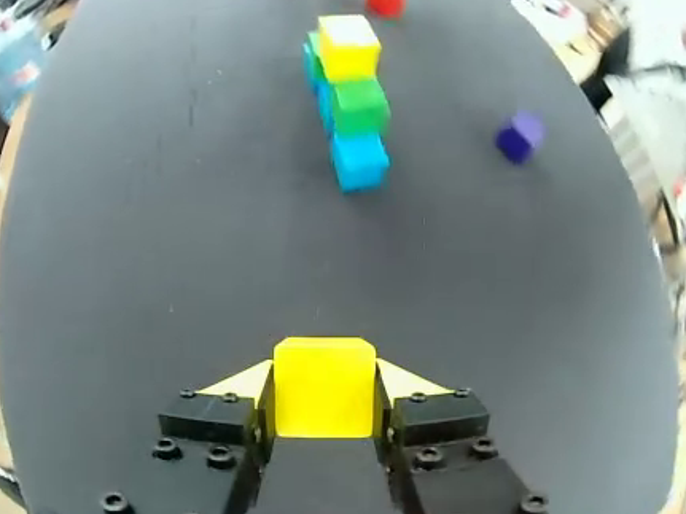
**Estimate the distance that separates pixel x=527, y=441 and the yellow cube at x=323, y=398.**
20.4 cm

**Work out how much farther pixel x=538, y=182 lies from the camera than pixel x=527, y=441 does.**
6.4 cm

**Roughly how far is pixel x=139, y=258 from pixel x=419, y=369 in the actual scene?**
20.8 cm

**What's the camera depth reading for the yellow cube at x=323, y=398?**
9.8 cm

